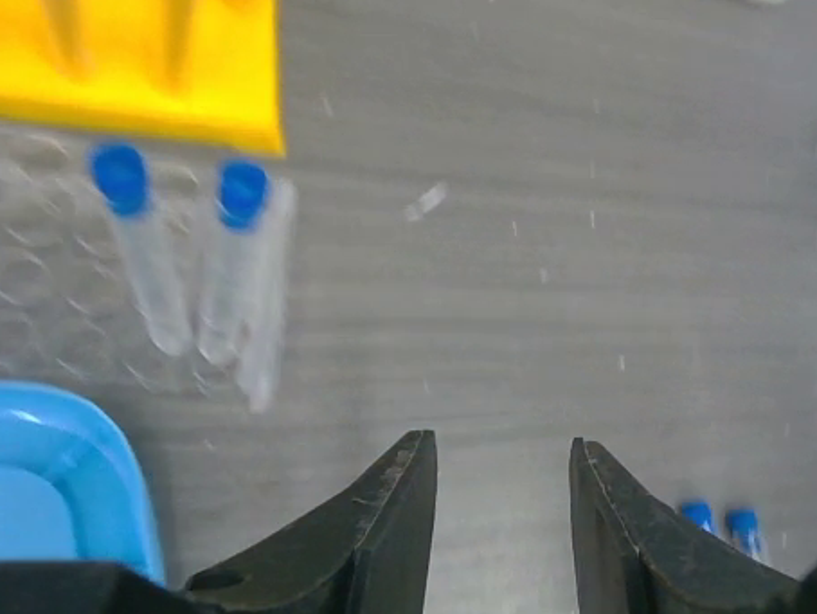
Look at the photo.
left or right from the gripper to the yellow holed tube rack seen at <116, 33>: left
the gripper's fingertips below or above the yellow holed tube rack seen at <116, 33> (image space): below
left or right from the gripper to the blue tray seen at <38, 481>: left
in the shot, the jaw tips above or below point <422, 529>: above
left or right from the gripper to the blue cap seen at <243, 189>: left
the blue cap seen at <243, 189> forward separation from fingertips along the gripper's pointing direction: 0.077m
